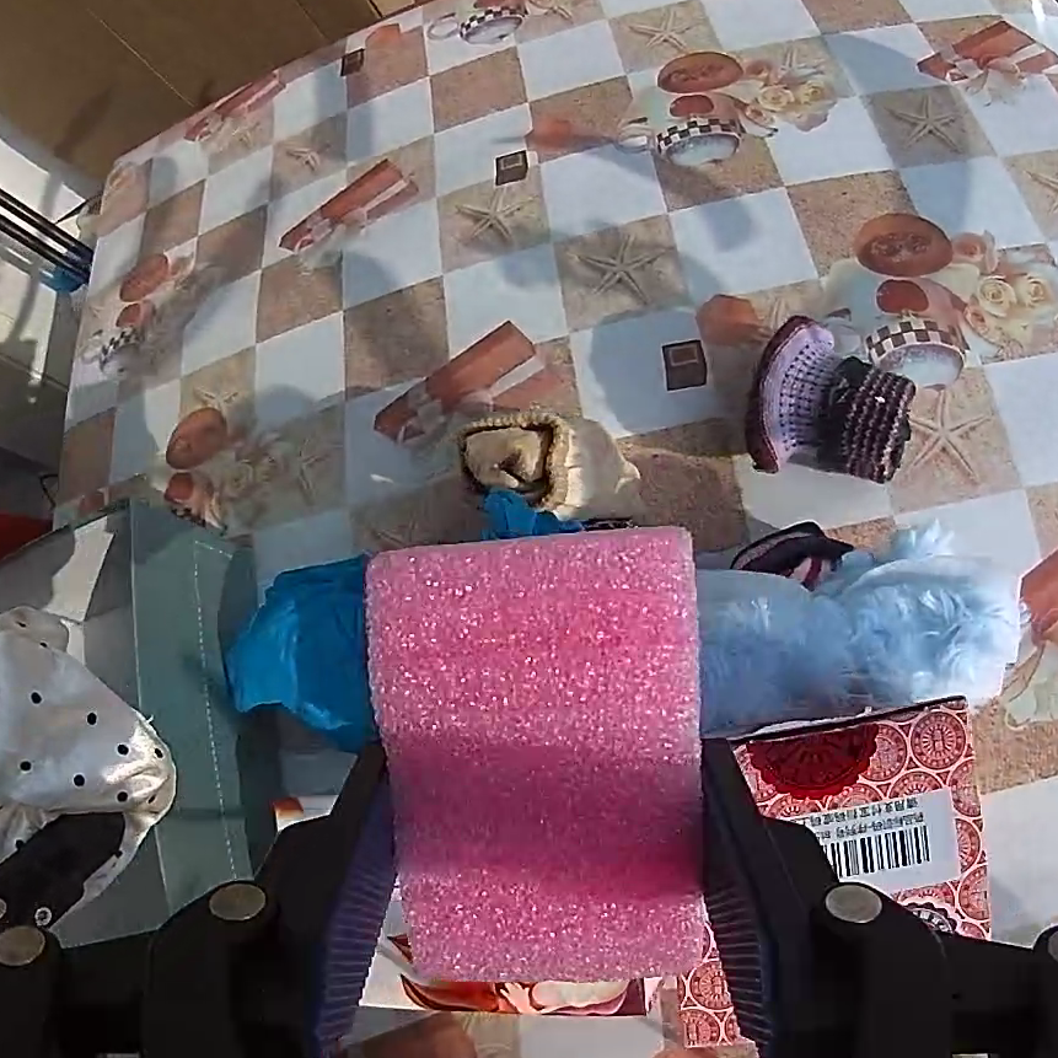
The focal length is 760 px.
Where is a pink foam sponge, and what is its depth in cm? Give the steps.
Pixel: (529, 669)
Edges: (390, 768), (698, 750)
Apparent size = sqrt((698 - 390)^2 + (768 - 750)^2) = 309 px
Actual size: about 4.5 cm
Distance = focal length * actual size / apparent size = 760 * 4.5 / 309 = 11.1 cm
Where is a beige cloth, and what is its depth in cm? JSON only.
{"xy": [570, 470], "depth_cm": 28.7}
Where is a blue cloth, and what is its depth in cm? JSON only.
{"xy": [296, 658], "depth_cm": 31.8}
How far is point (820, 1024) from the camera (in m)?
0.061
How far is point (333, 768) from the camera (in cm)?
36.0
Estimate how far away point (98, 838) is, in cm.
15.5
